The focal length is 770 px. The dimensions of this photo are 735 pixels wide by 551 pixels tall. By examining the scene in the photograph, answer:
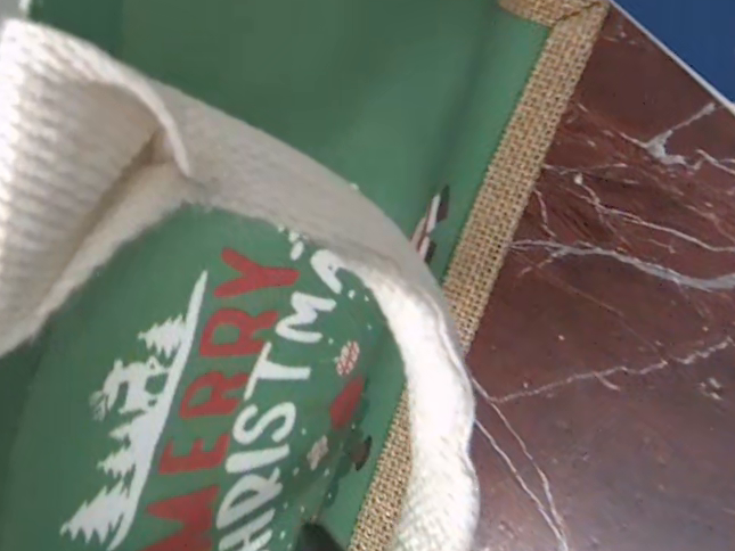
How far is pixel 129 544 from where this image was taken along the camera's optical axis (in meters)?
0.167

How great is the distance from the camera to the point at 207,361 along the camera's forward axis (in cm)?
17.1

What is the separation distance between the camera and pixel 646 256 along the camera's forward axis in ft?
0.933

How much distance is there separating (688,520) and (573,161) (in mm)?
102

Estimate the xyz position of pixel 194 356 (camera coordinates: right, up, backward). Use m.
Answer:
(-0.036, -0.016, -0.164)

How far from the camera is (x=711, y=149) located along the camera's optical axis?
0.907 ft

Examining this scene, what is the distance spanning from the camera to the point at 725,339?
0.279 metres

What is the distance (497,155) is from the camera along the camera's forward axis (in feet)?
0.914

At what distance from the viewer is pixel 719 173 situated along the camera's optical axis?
10.89 inches

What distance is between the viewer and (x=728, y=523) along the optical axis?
28.2cm

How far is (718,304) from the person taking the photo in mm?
279

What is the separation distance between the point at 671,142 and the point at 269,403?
0.154 m

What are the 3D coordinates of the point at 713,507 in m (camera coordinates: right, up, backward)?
(0.089, -0.057, -0.283)

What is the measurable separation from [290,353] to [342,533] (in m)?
0.094

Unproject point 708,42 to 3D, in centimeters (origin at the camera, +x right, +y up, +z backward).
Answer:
(9.0, 6.4, -25.5)
